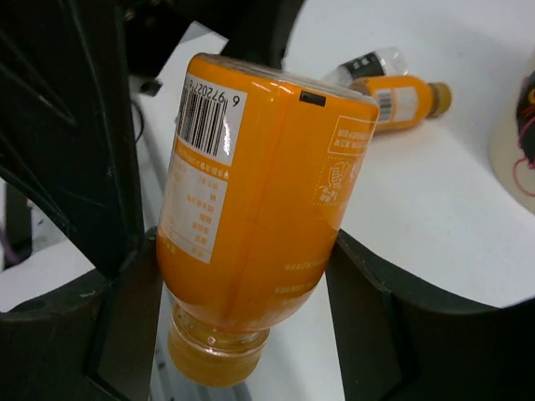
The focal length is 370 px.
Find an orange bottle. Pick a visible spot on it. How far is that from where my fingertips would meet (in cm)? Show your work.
Where the fingertips would meet: at (245, 237), depth ≈ 14.9 cm
Orange bottle: at (269, 148), depth ≈ 9.5 cm
Forward = object depth - fingertip depth = 9.5 - 14.9 = -5.4 cm
Right of the fingertips ≈ 0.7 cm
Down from the fingertips ≈ -3.1 cm
Total distance = sqrt(forward^2 + right^2 + down^2) = sqrt((-5.4)^2 + 0.7^2 + (-3.1)^2) = 6.3 cm
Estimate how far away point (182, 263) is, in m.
0.113
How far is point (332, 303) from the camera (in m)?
0.130
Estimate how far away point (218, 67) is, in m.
0.096
